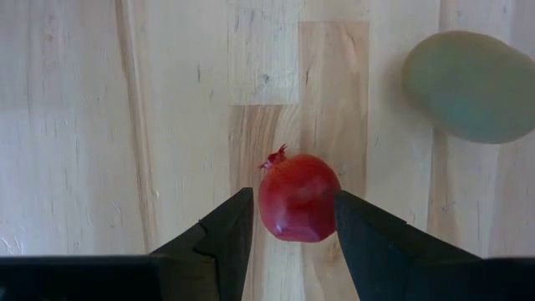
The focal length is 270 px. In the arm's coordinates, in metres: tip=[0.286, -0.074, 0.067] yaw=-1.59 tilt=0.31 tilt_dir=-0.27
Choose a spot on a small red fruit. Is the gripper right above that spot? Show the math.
Small red fruit: at (298, 198)
Where the gripper would land: (287, 190)
Gap right in the picture ≈ 0.006 m
Gap up in the picture ≈ -0.003 m
Picture right, in the arm's axes = (cos(yaw), sin(yaw)) = (cos(-1.59), sin(-1.59)) = (-0.019, -1.000)
Picture up, in the arm's axes = (-sin(yaw), cos(yaw)) = (1.000, -0.019)
Move = gap right × picture right + gap up × picture up = 0.006 × (-0.019, -1.000) + (-0.003) × (1.000, -0.019) = (-0.003, -0.006) m
Target = tip + move = (0.286, -0.074) + (-0.003, -0.006) = (0.283, -0.080) m
Distance to move = √((-0.003)² + (-0.006)²) = 0.007 m
Lined up (within 0.02 m)? 0.007 < 0.02, so yes
